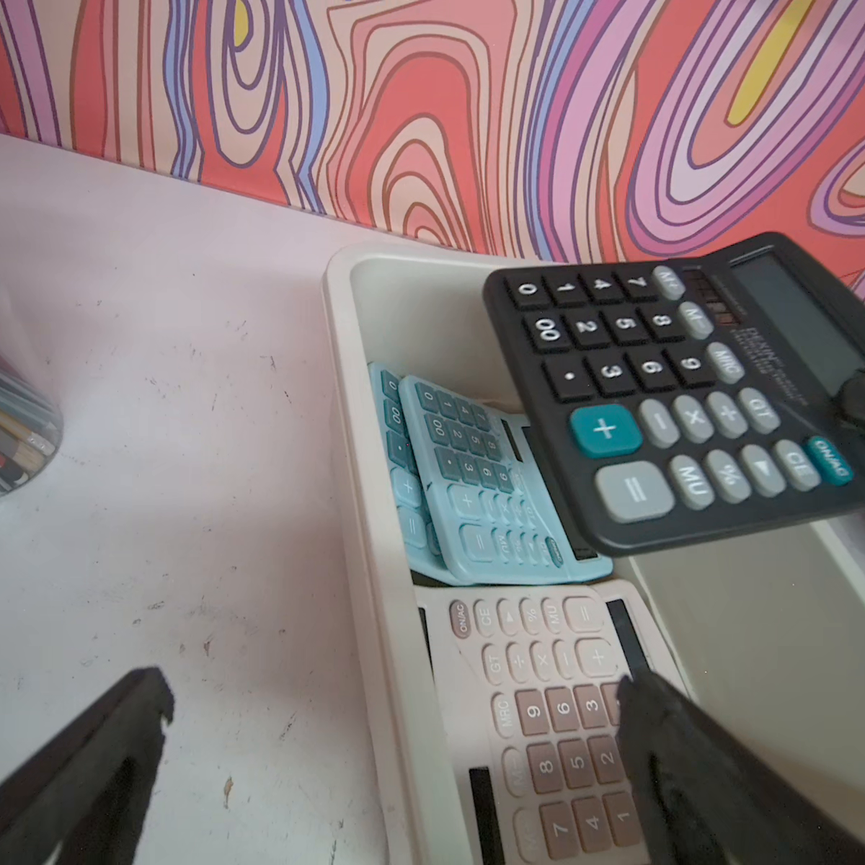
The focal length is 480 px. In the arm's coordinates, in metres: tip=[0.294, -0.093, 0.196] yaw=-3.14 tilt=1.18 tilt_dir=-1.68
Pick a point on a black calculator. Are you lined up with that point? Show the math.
Black calculator: at (681, 365)
Going straight down, the gripper lands at: (289, 793)
Gap right in the picture ≈ 0.116 m
Gap up in the picture ≈ 0.114 m
Picture right, in the arm's axes = (cos(yaw), sin(yaw)) = (cos(-3.14), sin(-3.14)) = (-1.000, -0.002)
Picture up, in the arm's axes = (-sin(yaw), cos(yaw)) = (0.002, -1.000)
Move = gap right * picture right + gap up * picture up = 0.116 * (-1.000, -0.002) + 0.114 * (0.002, -1.000) = (-0.116, -0.114) m
New position = tip + move = (0.294, -0.093) + (-0.116, -0.114) = (0.178, -0.207) m
Length of the move = sqrt((-0.116)^2 + (-0.114)^2) = 0.163 m
Lined up (within 0.02 m)? 0.163 >= 0.02, so no
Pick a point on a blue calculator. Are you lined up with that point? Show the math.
Blue calculator: at (503, 538)
Going straight down, the gripper lands at: (289, 793)
Gap right in the picture ≈ 0.096 m
Gap up in the picture ≈ 0.103 m
Picture right, in the arm's axes = (cos(yaw), sin(yaw)) = (cos(-3.14), sin(-3.14)) = (-1.000, -0.002)
Picture up, in the arm's axes = (-sin(yaw), cos(yaw)) = (0.002, -1.000)
Move = gap right * picture right + gap up * picture up = 0.096 * (-1.000, -0.002) + 0.103 * (0.002, -1.000) = (-0.096, -0.103) m
New position = tip + move = (0.294, -0.093) + (-0.096, -0.103) = (0.198, -0.196) m
Length of the move = sqrt((-0.096)^2 + (-0.103)^2) = 0.141 m
Lined up (within 0.02 m)? 0.141 >= 0.02, so no
